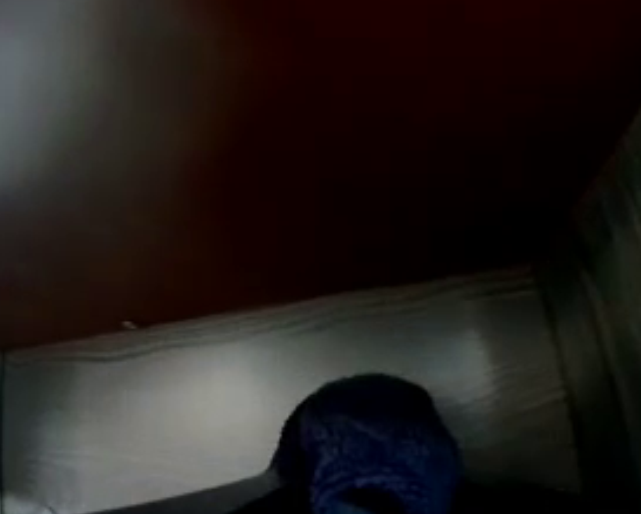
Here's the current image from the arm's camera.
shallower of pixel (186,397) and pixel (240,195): pixel (240,195)
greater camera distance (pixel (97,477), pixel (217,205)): pixel (97,477)
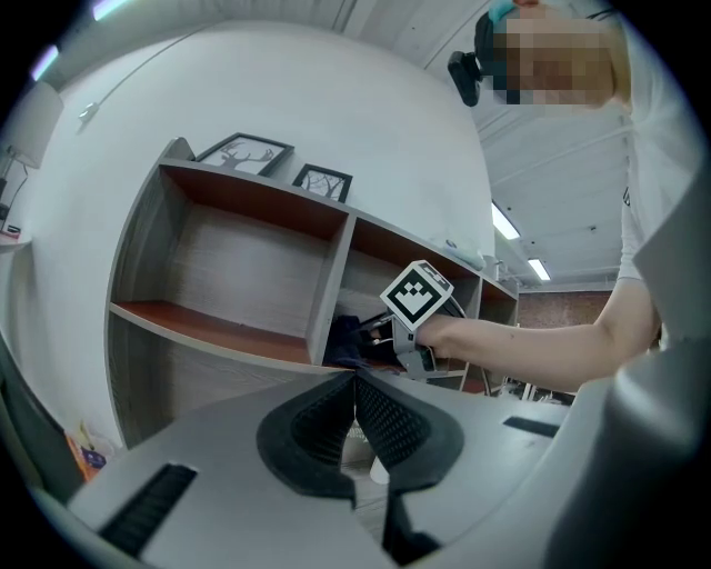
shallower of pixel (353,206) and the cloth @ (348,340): the cloth @ (348,340)
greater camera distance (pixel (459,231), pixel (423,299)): pixel (459,231)
